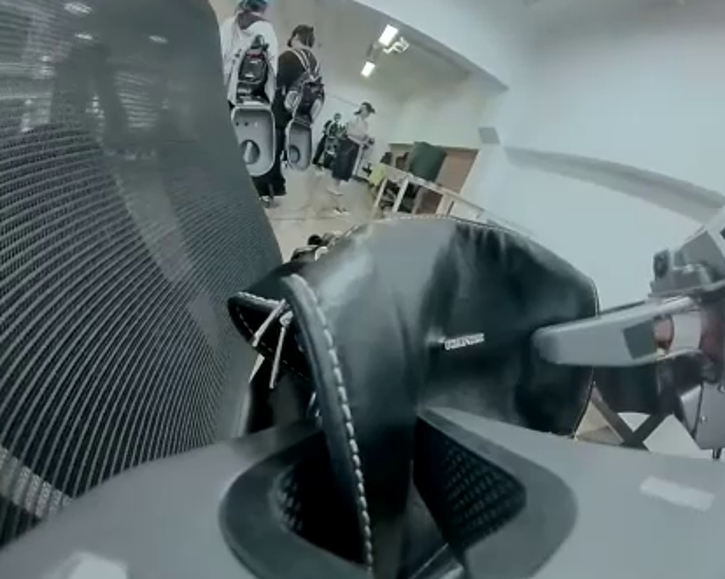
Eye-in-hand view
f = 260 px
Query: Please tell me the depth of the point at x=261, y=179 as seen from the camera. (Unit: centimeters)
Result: Approx. 225.7 centimeters
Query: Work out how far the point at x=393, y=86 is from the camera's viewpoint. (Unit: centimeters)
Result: Approx. 499.9 centimeters
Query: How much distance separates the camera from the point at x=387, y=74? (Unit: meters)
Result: Approx. 4.834 meters
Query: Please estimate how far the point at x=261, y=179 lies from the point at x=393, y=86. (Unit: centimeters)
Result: Approx. 474.9 centimeters
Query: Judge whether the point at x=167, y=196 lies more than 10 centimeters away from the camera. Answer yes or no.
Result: Yes
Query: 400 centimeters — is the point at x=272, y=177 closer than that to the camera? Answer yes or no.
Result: Yes
